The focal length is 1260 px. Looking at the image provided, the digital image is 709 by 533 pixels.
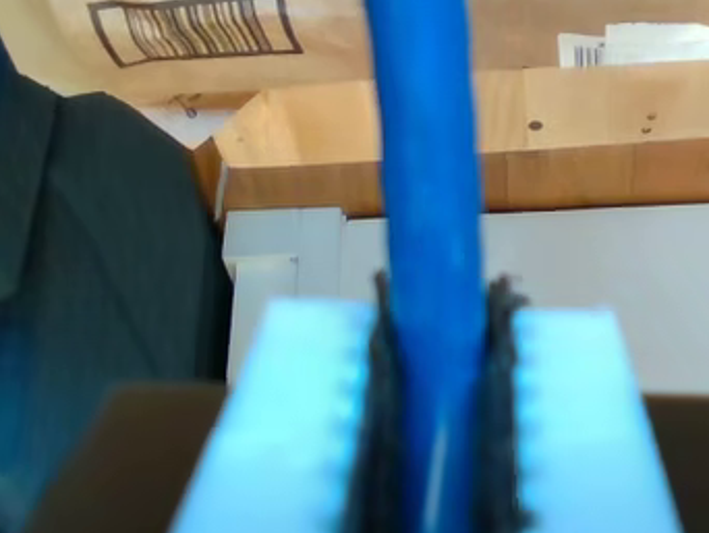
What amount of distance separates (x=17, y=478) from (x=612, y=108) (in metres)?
0.671

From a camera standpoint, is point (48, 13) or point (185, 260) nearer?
point (48, 13)

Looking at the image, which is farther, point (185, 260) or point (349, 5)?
point (185, 260)

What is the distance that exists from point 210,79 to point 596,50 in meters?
0.157

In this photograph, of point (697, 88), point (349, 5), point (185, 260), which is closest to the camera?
point (349, 5)

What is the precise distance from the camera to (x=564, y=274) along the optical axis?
200.6cm

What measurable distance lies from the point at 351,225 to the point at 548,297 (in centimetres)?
38.5

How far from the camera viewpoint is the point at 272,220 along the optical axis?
219.2 centimetres

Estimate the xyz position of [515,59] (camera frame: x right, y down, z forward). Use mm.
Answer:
(66, -85, 518)

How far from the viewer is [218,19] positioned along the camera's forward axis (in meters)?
0.488

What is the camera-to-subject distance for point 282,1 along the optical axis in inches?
18.79

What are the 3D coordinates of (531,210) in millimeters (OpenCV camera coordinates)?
(295, -94, 2098)

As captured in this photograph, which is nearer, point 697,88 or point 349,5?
point 349,5

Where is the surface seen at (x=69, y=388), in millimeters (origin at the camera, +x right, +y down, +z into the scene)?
(-278, 121, 1270)

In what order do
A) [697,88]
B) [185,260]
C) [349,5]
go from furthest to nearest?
[185,260]
[697,88]
[349,5]

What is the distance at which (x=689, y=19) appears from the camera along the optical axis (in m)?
0.488

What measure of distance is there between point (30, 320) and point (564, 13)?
81.2cm

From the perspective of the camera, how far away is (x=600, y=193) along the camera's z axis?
2.110 meters

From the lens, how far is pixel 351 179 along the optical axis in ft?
6.946

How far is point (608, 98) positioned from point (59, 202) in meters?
0.756

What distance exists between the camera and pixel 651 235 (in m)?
2.029

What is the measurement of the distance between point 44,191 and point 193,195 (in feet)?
2.314

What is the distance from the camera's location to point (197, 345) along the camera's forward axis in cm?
187.4
